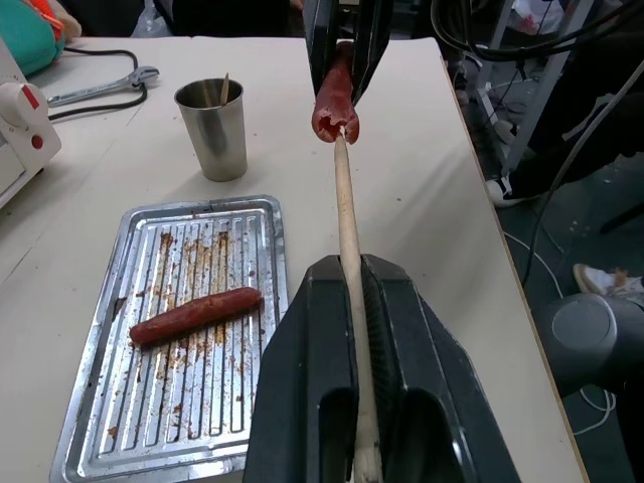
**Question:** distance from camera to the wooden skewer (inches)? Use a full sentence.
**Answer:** The distance between the lens and the wooden skewer is 4.1 in.

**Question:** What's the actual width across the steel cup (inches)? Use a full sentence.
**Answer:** The steel cup has a width of 2.1 in.

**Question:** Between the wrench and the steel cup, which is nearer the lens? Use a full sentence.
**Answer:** Depth-wise, of the steel cup and the wrench, the nearer is the steel cup.

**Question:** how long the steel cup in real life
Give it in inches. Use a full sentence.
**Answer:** The actual length of the steel cup is close to 3.8 in.

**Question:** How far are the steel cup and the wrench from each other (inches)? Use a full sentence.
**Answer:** The 3D distance between the steel cup and the wrench comes to 11.6 in.

